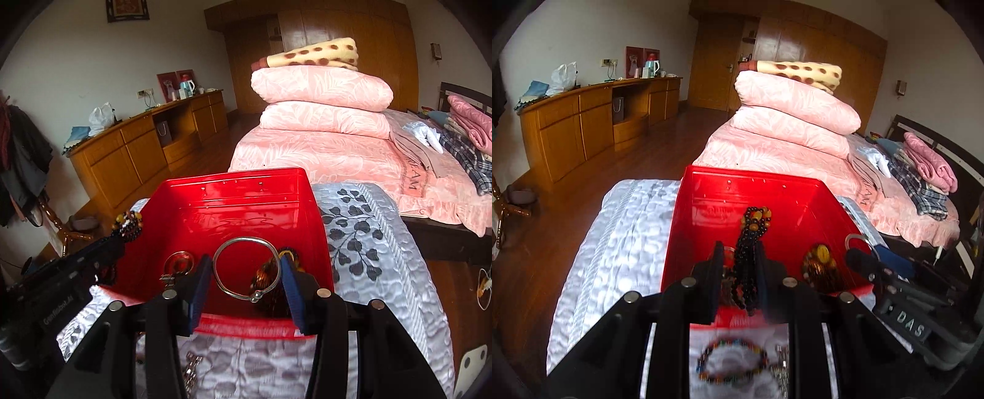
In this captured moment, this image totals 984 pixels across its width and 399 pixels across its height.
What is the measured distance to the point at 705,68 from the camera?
3168 millimetres

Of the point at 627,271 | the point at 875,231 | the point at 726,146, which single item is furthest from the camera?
the point at 726,146

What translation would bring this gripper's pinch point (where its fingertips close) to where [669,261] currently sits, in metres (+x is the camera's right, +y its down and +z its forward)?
(-0.063, 0.020, 0.028)

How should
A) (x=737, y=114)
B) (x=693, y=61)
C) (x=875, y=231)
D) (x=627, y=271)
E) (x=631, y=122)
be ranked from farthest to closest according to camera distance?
(x=693, y=61)
(x=631, y=122)
(x=737, y=114)
(x=875, y=231)
(x=627, y=271)

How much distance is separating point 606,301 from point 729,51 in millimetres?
4116

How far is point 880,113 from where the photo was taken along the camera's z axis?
2285mm

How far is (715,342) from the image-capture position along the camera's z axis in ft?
0.504

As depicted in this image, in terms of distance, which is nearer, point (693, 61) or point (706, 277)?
point (706, 277)

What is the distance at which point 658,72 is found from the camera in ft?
5.945

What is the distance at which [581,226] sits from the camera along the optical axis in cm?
79.1

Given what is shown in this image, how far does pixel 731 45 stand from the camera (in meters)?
2.796

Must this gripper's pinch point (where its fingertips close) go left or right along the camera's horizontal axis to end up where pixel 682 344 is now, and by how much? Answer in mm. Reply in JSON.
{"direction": "left", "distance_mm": 17}

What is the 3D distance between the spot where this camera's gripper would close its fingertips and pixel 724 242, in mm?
145

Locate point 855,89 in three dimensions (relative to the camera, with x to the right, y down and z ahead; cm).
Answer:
(208.1, -201.1, 247.9)

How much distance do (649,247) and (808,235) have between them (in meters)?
0.269

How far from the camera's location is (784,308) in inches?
2.65

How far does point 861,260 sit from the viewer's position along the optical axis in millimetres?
123

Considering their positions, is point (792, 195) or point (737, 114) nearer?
point (792, 195)

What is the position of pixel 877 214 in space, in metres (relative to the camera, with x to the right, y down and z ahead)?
(0.686, 0.068, 0.762)

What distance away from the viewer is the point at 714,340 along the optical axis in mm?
157

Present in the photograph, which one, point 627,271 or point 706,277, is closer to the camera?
point 706,277

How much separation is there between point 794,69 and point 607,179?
1409mm

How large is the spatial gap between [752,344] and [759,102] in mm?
919

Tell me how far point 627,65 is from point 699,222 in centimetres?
253.6

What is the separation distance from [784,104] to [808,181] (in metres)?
0.615

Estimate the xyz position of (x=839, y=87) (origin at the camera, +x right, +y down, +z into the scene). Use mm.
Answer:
(1771, -2023, 2547)

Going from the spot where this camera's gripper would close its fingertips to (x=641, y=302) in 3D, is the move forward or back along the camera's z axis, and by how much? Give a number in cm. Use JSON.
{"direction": "back", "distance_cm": 6.9}
